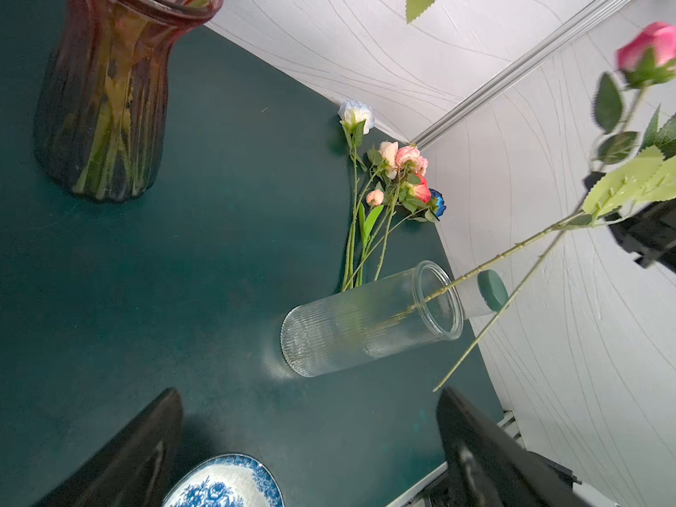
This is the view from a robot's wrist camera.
sideways and up-down fingertip shift to the blue-and-white bowl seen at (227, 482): left by 7.3 cm, down by 20.0 cm
the dark vase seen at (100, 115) vert. offset from the gripper axis, wrist cam: up by 7.3 cm
forward gap from the jaw tips along the approach axis to the dark vase: 18.0 cm
TCP lateral offset to the dark vase: left by 16.4 cm
remaining fingertip advance to the blue-and-white bowl: 7.3 cm
